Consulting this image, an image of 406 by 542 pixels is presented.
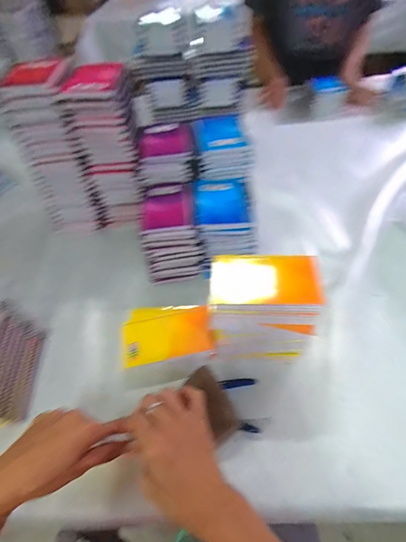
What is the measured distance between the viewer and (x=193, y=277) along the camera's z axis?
0.572 m

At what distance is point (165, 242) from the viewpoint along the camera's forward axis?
0.521 metres

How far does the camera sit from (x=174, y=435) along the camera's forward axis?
27.6cm

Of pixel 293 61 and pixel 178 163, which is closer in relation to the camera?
pixel 178 163

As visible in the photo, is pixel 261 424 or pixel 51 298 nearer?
pixel 261 424

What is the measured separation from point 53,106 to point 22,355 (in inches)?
15.54

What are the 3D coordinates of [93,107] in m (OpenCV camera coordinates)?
(-0.178, -0.265, 0.510)

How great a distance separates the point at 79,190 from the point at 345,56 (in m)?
1.106

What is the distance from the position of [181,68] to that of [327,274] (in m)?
0.702

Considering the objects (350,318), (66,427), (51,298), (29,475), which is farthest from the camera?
(51,298)

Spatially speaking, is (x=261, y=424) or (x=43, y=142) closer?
(x=261, y=424)

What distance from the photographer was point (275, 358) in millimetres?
448

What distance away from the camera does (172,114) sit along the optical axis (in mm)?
891

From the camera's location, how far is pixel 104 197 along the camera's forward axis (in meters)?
0.639

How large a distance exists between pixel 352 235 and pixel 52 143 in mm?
600

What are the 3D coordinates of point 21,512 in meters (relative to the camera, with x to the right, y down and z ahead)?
(-0.625, 0.834, 1.035)

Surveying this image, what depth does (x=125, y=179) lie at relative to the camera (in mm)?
599

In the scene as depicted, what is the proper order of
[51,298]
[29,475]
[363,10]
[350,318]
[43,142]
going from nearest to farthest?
[29,475], [350,318], [43,142], [51,298], [363,10]

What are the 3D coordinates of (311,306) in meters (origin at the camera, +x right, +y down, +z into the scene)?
(0.127, 0.042, 0.351)

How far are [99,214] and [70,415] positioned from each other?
1.491ft

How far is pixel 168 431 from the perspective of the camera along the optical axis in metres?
0.278

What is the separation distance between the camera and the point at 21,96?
0.499m

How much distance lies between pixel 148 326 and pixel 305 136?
2.412 ft
